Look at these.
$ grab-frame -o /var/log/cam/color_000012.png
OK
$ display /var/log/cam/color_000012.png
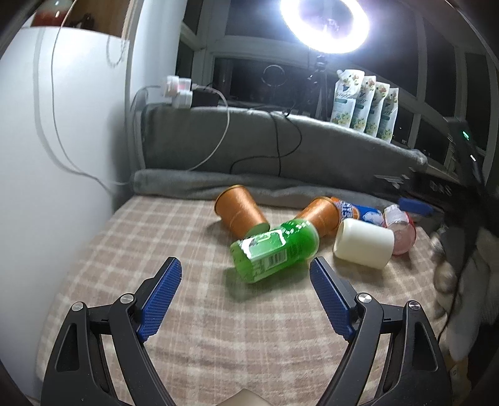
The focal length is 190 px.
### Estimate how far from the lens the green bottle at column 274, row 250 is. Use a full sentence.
Relative to the camera, the green bottle at column 274, row 250 sits at a depth of 23.3 cm.

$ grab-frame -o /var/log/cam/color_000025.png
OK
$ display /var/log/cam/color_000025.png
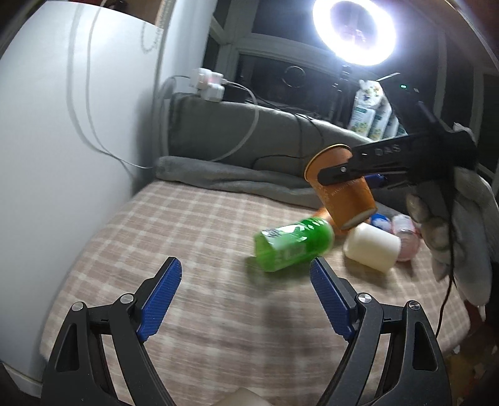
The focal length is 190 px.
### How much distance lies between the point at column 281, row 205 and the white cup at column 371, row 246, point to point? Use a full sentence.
The Euclidean distance from the point at column 281, row 205 to the white cup at column 371, row 246 measures 21.9 cm.

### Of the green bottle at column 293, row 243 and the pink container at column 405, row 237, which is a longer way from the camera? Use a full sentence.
As for the green bottle at column 293, row 243 and the pink container at column 405, row 237, the farther away is the pink container.

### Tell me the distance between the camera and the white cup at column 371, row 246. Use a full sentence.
The distance between the lens and the white cup at column 371, row 246 is 27.1 cm.

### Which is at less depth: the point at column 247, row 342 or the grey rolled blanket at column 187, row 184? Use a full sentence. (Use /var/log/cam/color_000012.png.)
Depth-wise, of the point at column 247, row 342 and the grey rolled blanket at column 187, row 184, the nearer is the point at column 247, row 342.

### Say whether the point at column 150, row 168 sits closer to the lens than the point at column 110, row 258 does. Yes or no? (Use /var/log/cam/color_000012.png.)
No

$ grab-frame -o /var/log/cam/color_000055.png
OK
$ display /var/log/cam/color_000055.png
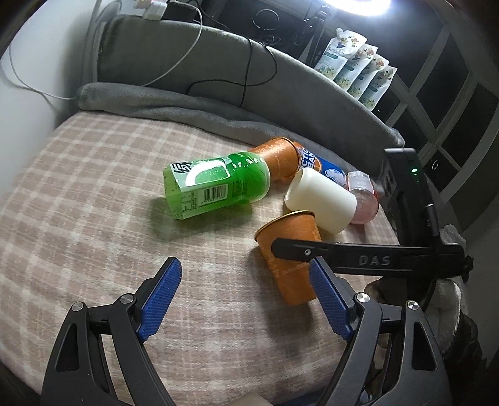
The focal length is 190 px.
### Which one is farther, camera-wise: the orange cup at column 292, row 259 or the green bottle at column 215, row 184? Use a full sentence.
Of the pair the orange cup at column 292, row 259 and the green bottle at column 215, row 184, the one farther out is the green bottle.

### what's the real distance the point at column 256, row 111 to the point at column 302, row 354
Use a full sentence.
From the point at column 256, row 111 to the point at column 302, row 354 it is 41.6 cm.

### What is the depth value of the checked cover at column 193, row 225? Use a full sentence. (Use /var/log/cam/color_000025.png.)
The checked cover at column 193, row 225 is at a depth of 32.3 cm.

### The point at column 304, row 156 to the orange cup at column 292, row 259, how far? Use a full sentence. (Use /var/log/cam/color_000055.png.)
The Euclidean distance from the point at column 304, row 156 to the orange cup at column 292, row 259 measures 21.2 cm.

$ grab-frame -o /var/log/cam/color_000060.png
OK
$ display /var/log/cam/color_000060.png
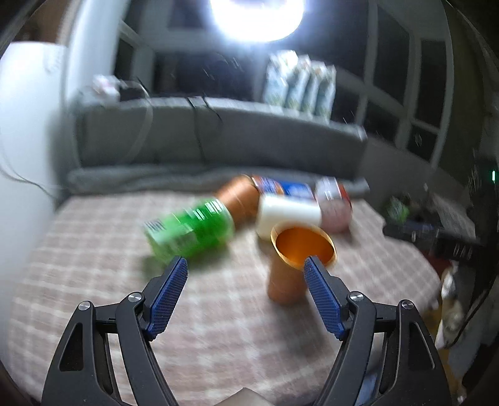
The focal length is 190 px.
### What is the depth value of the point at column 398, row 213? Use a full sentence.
The point at column 398, row 213 sits 61.6 cm from the camera.

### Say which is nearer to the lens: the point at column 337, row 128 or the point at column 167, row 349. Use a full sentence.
Of the point at column 337, row 128 and the point at column 167, row 349, the camera is closer to the point at column 167, row 349.

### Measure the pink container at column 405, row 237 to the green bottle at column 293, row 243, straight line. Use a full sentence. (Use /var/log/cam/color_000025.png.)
Taking depth into account, the pink container at column 405, row 237 and the green bottle at column 293, row 243 are 27.3 cm apart.

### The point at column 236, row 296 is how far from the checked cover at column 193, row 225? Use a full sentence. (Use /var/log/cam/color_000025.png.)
The direct distance between the checked cover at column 193, row 225 and the point at column 236, row 296 works out to 15.1 cm.

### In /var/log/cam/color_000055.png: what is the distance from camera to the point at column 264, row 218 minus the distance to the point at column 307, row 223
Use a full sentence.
The extra depth of the point at column 264, row 218 over the point at column 307, row 223 is 8.8 cm.

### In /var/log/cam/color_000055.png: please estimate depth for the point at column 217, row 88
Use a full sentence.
The point at column 217, row 88 is at a depth of 32.2 cm.

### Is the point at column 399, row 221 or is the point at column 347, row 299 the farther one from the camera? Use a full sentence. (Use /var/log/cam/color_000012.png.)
Between the point at column 399, row 221 and the point at column 347, row 299, the one lying at greater depth is the point at column 399, row 221.

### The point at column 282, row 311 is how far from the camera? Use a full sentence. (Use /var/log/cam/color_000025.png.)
By my estimate, the point at column 282, row 311 is 21.4 cm from the camera.

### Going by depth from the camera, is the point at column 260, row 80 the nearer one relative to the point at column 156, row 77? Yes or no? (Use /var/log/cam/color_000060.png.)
No

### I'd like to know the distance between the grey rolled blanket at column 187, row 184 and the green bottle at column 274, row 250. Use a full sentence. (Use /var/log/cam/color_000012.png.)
The real-world distance between the grey rolled blanket at column 187, row 184 and the green bottle at column 274, row 250 is approximately 25.7 cm.

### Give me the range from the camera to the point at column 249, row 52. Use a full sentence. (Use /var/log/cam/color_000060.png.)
The distance from the camera to the point at column 249, row 52 is 88.5 cm.

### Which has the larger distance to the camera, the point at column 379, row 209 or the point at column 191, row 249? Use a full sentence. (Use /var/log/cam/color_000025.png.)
Of the point at column 379, row 209 and the point at column 191, row 249, the more remote from the camera is the point at column 379, row 209.

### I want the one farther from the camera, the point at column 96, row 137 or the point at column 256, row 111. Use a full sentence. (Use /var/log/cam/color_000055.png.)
Comparing the point at column 256, row 111 and the point at column 96, row 137, the more distant object is the point at column 256, row 111.

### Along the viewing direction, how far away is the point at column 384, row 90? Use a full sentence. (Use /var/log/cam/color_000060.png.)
The z-distance from the camera to the point at column 384, row 90 is 110.8 cm.

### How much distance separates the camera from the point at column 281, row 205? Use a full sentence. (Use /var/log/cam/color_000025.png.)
The camera sees the point at column 281, row 205 at a depth of 43.1 cm.

